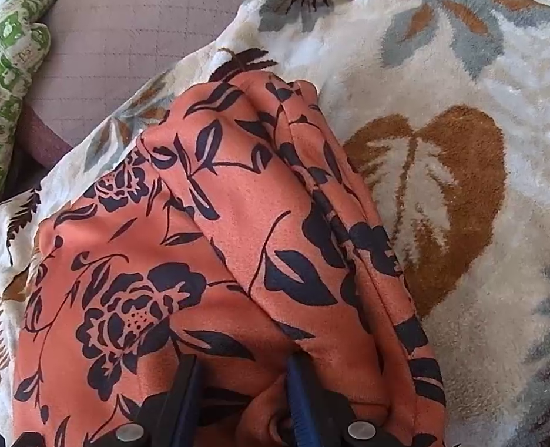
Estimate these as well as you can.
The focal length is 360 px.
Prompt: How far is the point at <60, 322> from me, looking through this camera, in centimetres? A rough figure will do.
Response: 17 centimetres.

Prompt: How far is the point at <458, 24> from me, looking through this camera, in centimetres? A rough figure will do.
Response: 21 centimetres.

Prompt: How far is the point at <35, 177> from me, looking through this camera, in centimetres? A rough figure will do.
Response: 50 centimetres.

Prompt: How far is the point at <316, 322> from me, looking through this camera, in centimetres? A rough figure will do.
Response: 11 centimetres.

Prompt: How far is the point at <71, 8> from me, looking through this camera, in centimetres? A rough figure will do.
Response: 38 centimetres.

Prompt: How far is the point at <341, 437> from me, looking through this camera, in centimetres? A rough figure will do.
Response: 7 centimetres.

